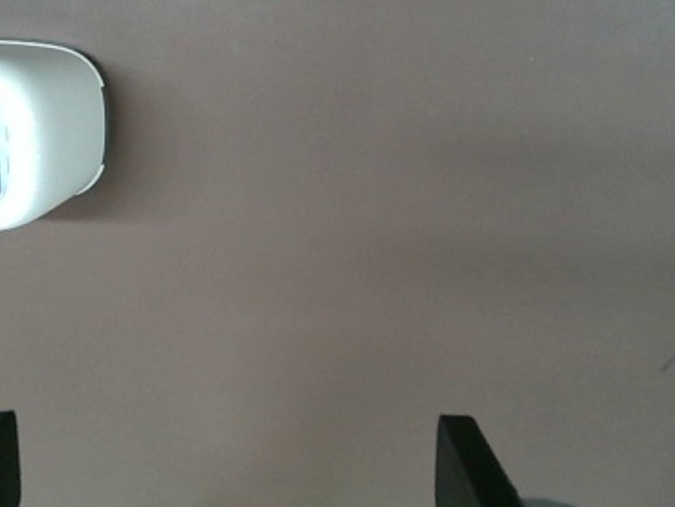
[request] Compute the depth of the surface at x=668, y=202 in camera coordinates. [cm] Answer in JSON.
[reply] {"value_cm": 66.0}
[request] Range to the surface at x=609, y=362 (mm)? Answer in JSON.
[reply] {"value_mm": 703}
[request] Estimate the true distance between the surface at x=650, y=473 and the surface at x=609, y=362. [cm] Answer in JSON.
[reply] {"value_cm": 12.5}
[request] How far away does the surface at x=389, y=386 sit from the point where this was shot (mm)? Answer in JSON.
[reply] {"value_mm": 704}
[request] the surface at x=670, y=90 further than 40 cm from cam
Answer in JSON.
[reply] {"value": true}
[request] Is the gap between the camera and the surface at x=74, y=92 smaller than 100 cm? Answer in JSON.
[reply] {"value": true}
